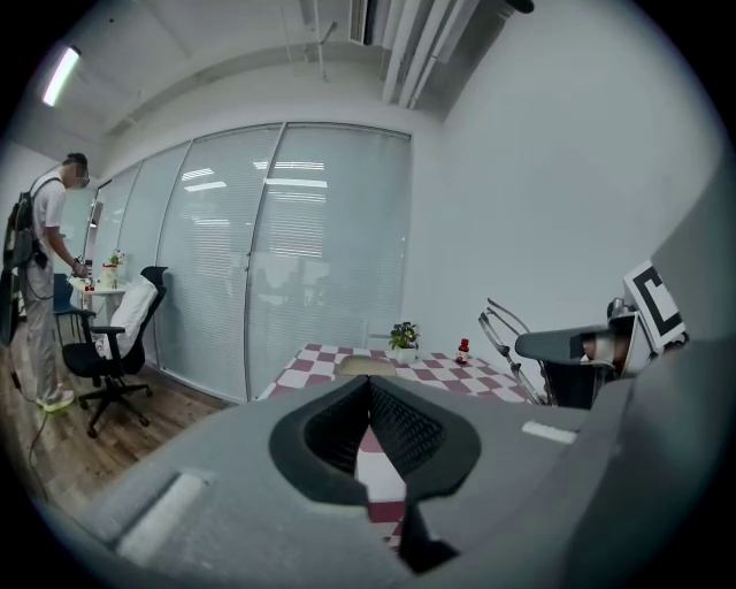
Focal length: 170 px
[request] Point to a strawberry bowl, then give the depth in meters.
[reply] This image doesn't seem to have a strawberry bowl in it.
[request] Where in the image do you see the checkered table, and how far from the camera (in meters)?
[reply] (447,374), 0.541 m
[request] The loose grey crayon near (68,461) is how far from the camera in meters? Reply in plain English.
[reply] I don't see a loose grey crayon.
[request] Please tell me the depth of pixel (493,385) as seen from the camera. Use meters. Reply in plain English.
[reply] From the viewpoint of this photo, pixel (493,385) is 0.447 m away.
